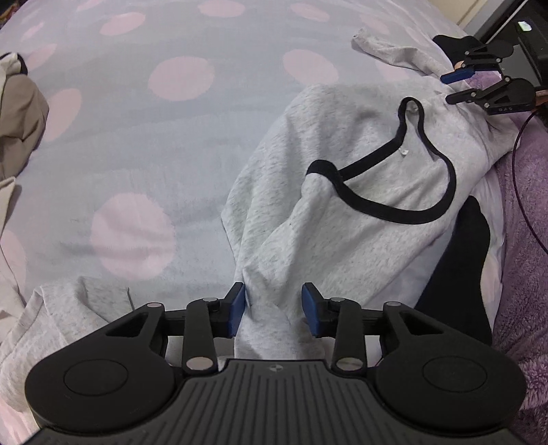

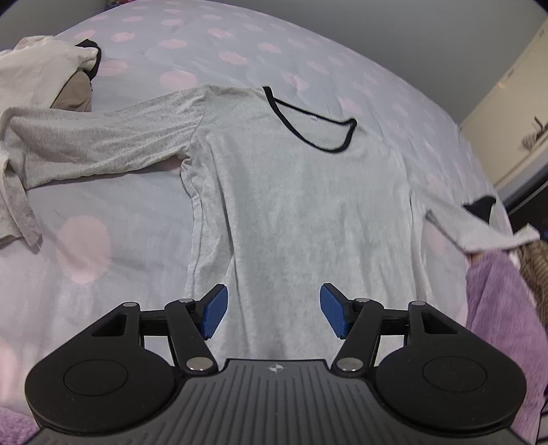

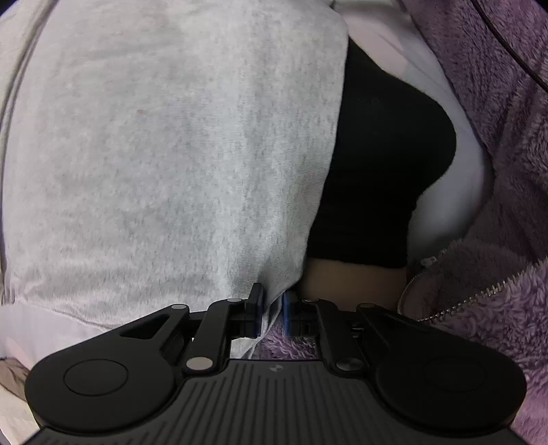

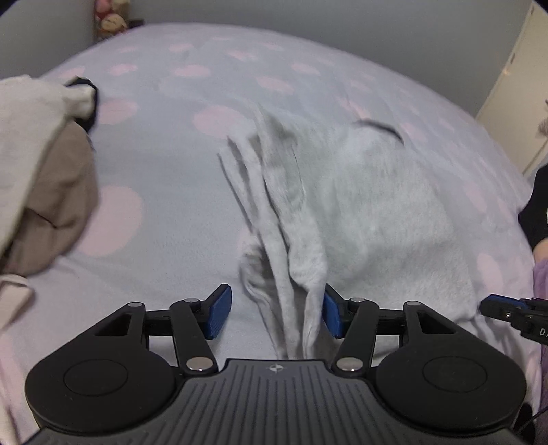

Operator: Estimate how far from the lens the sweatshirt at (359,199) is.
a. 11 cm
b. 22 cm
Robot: b
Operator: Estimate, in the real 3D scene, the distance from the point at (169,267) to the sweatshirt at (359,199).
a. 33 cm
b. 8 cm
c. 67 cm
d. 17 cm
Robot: d
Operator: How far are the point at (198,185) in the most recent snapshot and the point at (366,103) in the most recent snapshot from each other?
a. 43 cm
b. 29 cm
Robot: a
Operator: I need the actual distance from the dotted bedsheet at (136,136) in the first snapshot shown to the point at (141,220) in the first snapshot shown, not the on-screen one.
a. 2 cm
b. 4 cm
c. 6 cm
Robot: c
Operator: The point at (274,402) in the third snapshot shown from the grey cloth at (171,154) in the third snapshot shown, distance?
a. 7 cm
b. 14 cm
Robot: b
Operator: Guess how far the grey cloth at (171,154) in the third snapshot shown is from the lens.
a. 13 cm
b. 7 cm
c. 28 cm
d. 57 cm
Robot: a
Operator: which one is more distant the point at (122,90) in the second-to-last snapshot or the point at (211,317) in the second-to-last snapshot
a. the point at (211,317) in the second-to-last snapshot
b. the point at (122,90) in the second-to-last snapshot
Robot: b
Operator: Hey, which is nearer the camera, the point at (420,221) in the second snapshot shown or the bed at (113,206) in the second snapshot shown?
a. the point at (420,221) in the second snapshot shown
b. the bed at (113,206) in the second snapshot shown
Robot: b
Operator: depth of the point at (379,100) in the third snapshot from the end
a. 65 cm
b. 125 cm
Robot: a
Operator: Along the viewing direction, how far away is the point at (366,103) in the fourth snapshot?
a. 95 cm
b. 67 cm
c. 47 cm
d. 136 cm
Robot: c
